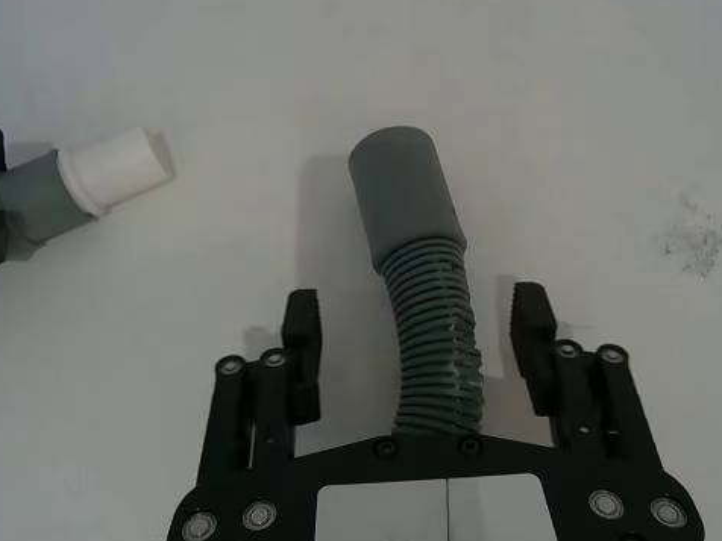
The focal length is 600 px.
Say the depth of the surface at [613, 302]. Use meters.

Maybe 0.168 m.

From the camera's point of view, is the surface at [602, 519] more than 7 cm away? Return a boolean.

true

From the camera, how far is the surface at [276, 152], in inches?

7.8 in or so.

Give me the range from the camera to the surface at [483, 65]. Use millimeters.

202 mm, roughly.

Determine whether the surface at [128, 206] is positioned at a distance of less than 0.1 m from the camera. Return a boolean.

false

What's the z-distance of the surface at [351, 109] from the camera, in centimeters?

Around 20.1 cm.

